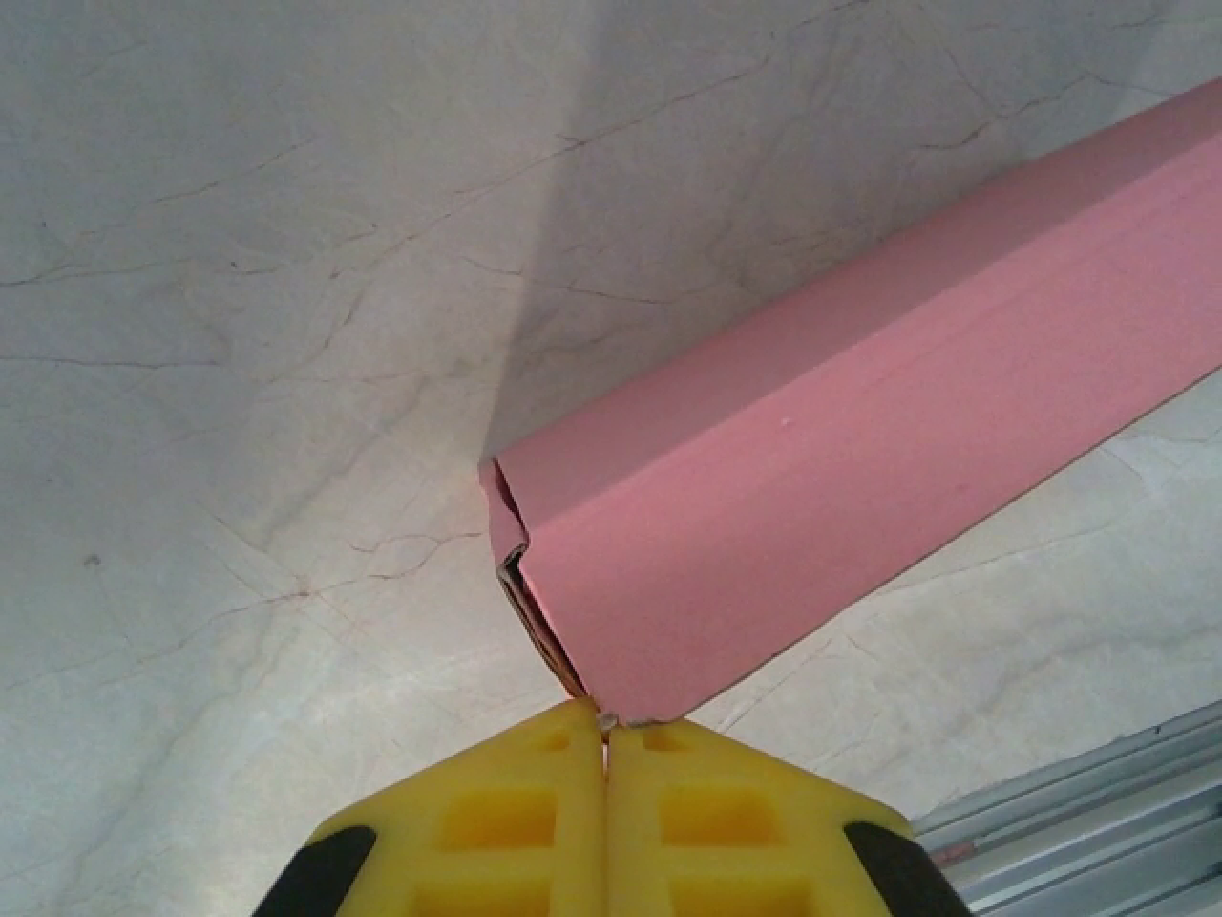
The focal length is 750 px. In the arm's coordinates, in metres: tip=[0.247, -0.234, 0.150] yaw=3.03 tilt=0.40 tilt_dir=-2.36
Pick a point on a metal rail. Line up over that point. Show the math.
Metal rail: pixel (1089, 822)
Where the gripper would land: (486, 519)
Error right in the picture ≈ 0.236 m
Error up in the picture ≈ -0.140 m
Picture right, in the arm's axes = (cos(yaw), sin(yaw)) = (cos(3.03), sin(3.03)) = (-0.994, 0.111)
Picture up, in the arm's axes = (-sin(yaw), cos(yaw)) = (-0.111, -0.994)
Move = error right × picture right + error up × picture up = 0.236 × (-0.994, 0.111) + (-0.140) × (-0.111, -0.994) = (-0.219, 0.165) m
New position = tip + move = (0.247, -0.234) + (-0.219, 0.165) = (0.028, -0.069) m
Distance to move = √((-0.219)² + 0.165²) = 0.274 m
Lined up before the move (within 0.02 m)? 0.274 ≥ 0.02, so no
